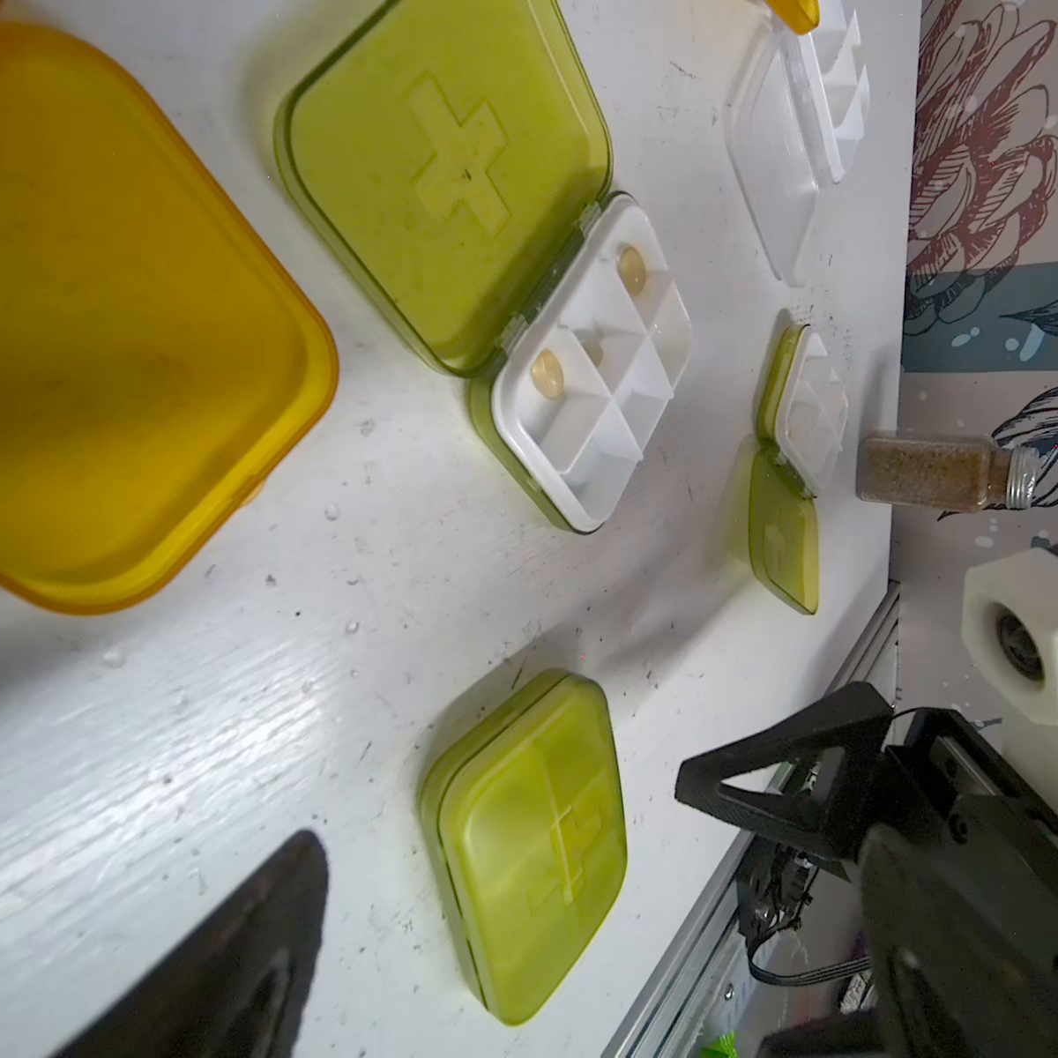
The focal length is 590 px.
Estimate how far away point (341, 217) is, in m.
0.138
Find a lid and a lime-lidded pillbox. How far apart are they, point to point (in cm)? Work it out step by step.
Lid: at (42, 354), depth ≈ 10.1 cm
Lime-lidded pillbox: at (518, 806), depth ≈ 18.4 cm
Difference in the image plane ≈ 13.1 cm
Depth difference = 18.4 - 10.1 = 8.3 cm
Distance = √(difference in the image plane² + depth difference²) = √(13.1² + 8.3²) = 15.5 cm
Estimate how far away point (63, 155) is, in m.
0.099
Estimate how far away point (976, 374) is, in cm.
55.8
